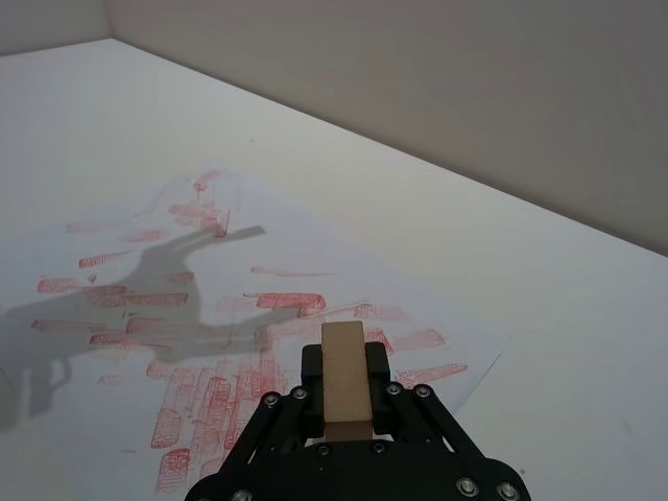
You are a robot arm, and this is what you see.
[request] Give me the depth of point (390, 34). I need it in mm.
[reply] About 385 millimeters
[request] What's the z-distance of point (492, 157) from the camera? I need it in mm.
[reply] About 376 millimeters
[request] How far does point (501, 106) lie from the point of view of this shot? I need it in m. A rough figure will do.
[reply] About 0.35 meters
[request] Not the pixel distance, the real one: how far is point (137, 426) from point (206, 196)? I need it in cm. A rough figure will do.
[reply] About 19 centimeters
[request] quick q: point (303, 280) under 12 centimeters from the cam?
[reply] No
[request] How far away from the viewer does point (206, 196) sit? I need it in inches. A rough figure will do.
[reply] About 13 inches
